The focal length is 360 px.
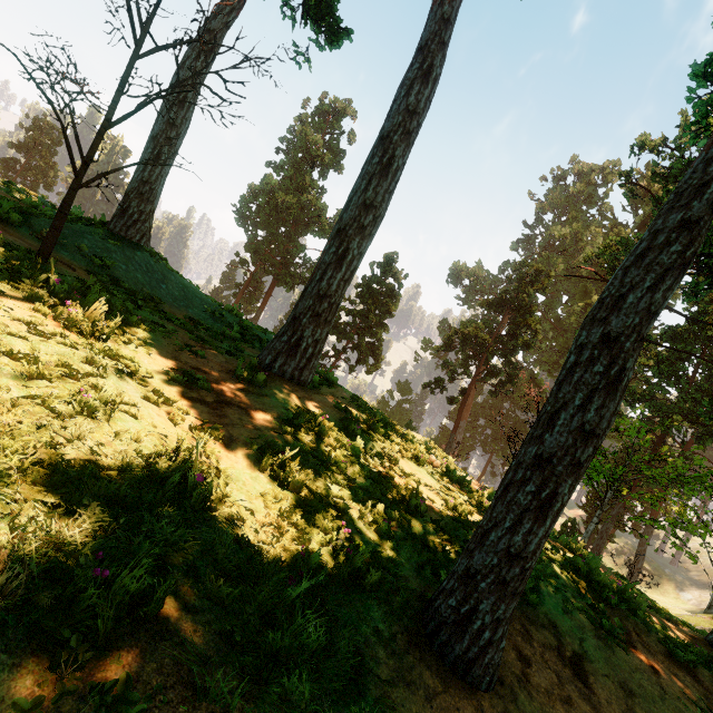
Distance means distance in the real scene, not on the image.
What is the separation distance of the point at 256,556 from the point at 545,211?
64.1 m

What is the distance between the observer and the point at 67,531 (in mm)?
2166

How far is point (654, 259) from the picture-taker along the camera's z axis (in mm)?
3662

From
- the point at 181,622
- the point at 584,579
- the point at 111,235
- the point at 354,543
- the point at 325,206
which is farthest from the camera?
the point at 325,206

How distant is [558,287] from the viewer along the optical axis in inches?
2197

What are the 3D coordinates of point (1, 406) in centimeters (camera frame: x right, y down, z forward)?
(-280, 39, 281)

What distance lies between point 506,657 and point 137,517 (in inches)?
175

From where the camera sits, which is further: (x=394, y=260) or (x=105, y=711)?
(x=394, y=260)

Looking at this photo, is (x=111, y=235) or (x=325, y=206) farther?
(x=325, y=206)

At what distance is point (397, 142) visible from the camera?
8727 mm

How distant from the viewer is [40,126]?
4984cm

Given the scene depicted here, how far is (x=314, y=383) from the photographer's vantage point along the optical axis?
9727 mm

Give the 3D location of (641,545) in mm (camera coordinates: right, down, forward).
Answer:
(30840, 20459, 38625)

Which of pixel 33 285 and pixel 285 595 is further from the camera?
pixel 33 285

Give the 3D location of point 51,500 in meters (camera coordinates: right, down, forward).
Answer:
(-1.96, 0.93, 2.30)

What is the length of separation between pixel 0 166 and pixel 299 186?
1530 inches

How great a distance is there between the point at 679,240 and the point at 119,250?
11.5 meters

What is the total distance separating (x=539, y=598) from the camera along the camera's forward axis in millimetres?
5879

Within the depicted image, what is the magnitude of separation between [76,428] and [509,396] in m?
63.1

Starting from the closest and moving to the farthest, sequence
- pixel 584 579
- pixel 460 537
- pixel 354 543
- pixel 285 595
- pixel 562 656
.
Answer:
pixel 285 595 < pixel 354 543 < pixel 562 656 < pixel 460 537 < pixel 584 579

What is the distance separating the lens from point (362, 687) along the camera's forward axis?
2.86 meters

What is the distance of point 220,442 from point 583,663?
19.6 feet

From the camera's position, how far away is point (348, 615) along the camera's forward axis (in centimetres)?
346
